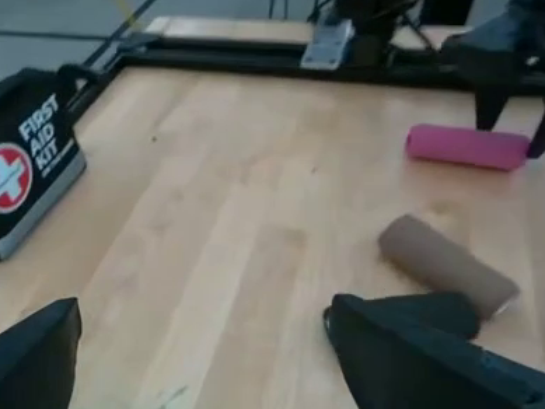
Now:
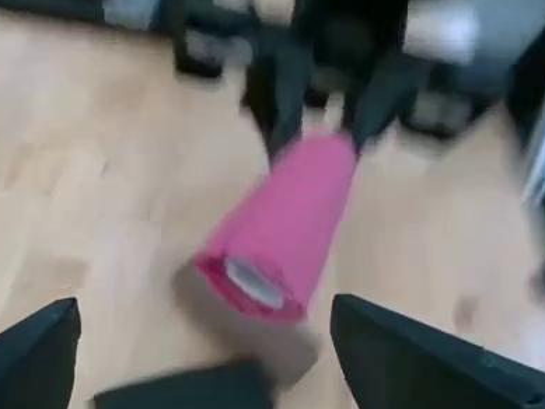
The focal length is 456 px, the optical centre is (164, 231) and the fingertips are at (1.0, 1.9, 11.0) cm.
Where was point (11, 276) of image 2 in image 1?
[252, 240]
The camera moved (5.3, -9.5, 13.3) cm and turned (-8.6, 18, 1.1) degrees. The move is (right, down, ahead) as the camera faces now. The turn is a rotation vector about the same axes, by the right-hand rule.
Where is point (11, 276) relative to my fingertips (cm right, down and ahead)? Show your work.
Match in image 1: (252, 240)
Lens distortion: small
With the camera's turn undone = (252, 240) rotated by (8.6, -18, -1.1) degrees = (107, 171)
Shift in y = 171 − 276 = -105 px
Pixels from centre = 171 − 231 = -60 px
Depth = (focal length × move down − pixels from centre × move ahead) ÷ shift = (456 × (-9.5) − (-60) × 13.3) ÷ (-105) = (-4332 − (-798)) ÷ (-105) = -3534 ÷ (-105) = 33.7 cm
Right of the camera = (x − centre x) × depth ÷ focal length = (11 − 164) × 33.7 ÷ 456 = -11.3 cm
Down from the camera = (y − centre y) × depth ÷ focal length = (276 − 231) × 33.7 ÷ 456 = 3.3 cm
Offset = (right, down, depth) − fingertips = (-11.3, 3.3, 33.7) − (1.0, 1.9, 11.0) = (-12.3, 1.4, 22.7) cm
Between the fingers? no
